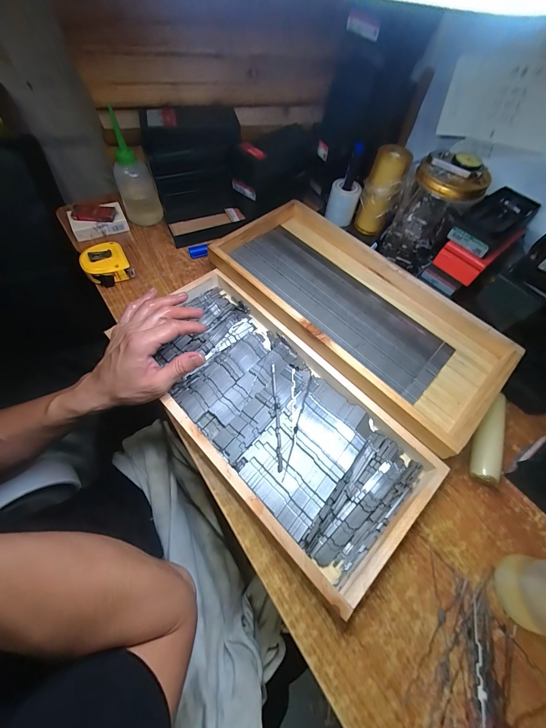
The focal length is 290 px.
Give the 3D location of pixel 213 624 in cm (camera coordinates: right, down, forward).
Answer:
(-8.4, 36.6, 40.8)

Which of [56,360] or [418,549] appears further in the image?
[56,360]

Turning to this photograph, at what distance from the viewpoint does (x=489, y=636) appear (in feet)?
0.956

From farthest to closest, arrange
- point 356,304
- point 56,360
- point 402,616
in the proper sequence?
point 56,360, point 356,304, point 402,616

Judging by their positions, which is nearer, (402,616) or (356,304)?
(402,616)

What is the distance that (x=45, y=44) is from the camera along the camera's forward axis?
465 millimetres

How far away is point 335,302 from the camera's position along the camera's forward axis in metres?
0.445

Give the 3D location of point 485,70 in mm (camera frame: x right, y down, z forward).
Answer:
(291, -400, 397)

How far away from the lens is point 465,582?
313 mm

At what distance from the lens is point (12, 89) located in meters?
0.577

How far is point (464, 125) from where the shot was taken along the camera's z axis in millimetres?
449

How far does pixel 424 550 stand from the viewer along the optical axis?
1.063ft

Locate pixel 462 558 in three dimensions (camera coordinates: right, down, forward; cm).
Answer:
(21.0, 21.6, 32.3)

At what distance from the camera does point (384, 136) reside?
54.3 cm

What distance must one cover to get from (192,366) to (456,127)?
54.8 cm

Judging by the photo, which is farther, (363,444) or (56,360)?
(56,360)

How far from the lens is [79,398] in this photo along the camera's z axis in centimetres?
33.7

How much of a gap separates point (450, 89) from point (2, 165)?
2.709 feet

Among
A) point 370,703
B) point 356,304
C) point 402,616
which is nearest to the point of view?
point 370,703

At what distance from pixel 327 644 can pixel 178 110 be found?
73.6cm

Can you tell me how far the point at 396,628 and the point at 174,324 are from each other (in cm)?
39.8

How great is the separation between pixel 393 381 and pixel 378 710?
0.321 m

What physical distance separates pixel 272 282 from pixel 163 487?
15.27 inches
